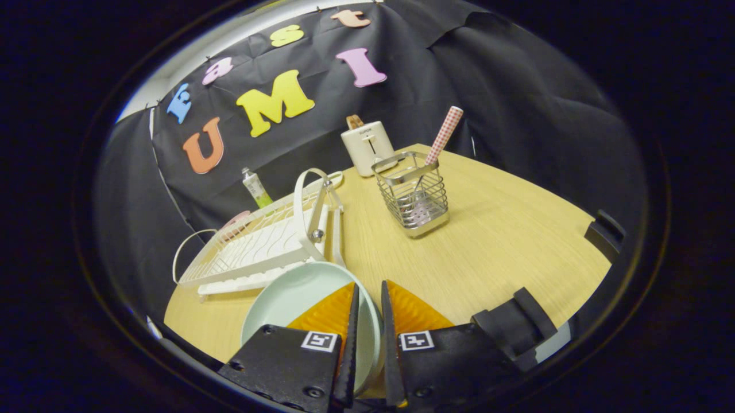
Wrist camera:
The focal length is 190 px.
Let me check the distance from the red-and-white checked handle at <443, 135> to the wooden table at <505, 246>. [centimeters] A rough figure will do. 17
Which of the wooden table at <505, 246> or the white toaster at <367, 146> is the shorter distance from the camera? wooden table
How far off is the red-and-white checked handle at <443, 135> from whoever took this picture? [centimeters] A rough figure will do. 18
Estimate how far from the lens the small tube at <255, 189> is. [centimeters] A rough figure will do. 56
